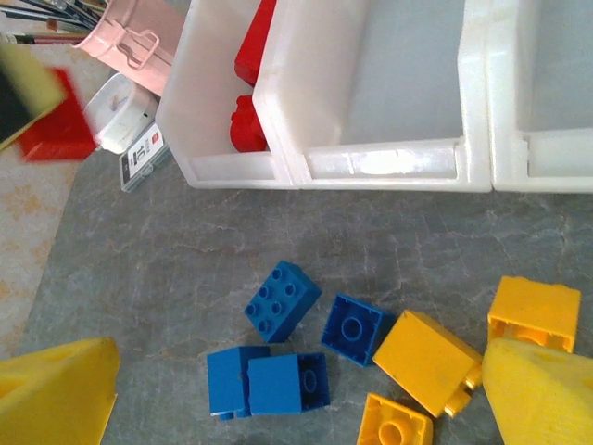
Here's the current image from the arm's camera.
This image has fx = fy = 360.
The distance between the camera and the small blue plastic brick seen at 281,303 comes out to 24.2 centimetres.
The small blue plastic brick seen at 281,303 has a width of 3.5 centimetres.
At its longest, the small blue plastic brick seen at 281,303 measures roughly 5.0 centimetres.
